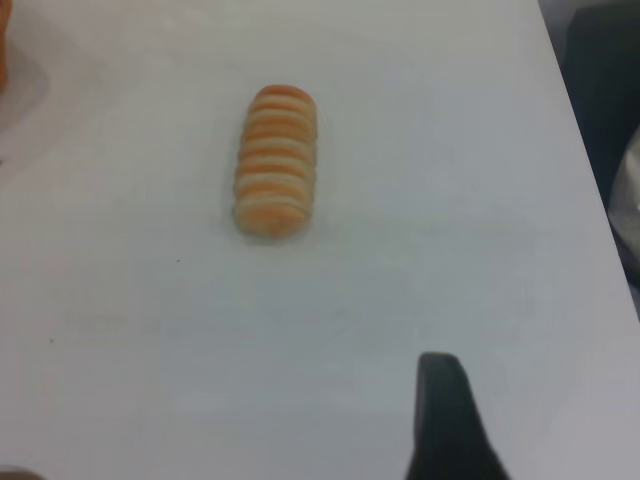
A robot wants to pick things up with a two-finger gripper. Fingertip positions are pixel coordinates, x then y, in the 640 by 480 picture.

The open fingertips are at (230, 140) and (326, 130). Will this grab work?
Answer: Yes

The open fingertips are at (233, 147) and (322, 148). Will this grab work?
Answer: Yes

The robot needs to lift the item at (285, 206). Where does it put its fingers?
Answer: [[225, 163], [327, 170]]

